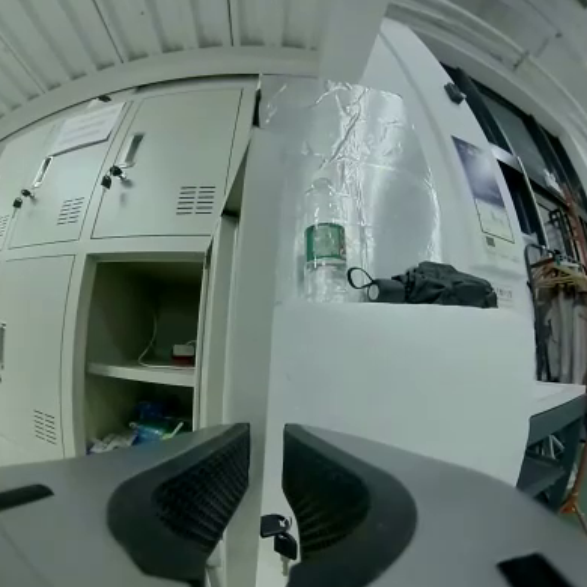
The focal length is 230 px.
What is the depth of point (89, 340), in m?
0.38
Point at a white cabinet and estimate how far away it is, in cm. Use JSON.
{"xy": [392, 389], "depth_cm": 26.7}
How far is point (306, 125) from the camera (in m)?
0.43
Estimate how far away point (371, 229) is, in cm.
41.2
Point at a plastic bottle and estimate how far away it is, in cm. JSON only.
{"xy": [324, 258], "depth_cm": 30.9}
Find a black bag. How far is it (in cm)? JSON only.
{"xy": [429, 286], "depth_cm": 31.2}
